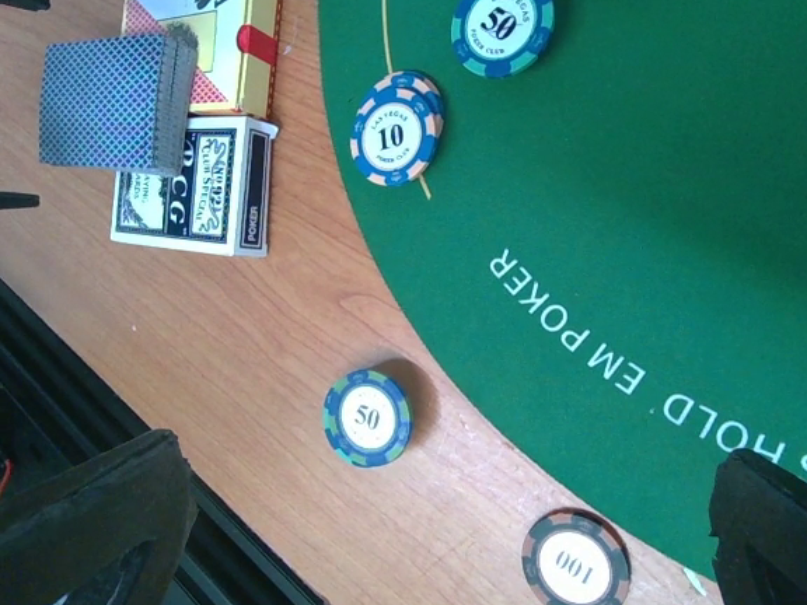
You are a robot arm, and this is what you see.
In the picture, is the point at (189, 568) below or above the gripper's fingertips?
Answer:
In the picture, the point at (189, 568) is below the gripper's fingertips.
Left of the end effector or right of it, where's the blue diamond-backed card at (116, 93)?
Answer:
Left, as far as I can tell.
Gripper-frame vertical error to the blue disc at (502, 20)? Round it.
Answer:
It's 7 cm up.
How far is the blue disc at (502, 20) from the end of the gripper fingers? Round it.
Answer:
I'd put it at 17 cm.
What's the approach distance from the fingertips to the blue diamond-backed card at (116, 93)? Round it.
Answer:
Looks like 20 cm.
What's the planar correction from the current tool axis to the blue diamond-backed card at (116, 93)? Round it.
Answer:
Shift 16 cm left and 4 cm up.
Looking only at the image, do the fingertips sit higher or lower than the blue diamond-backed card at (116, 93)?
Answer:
The fingertips are lower in the image.
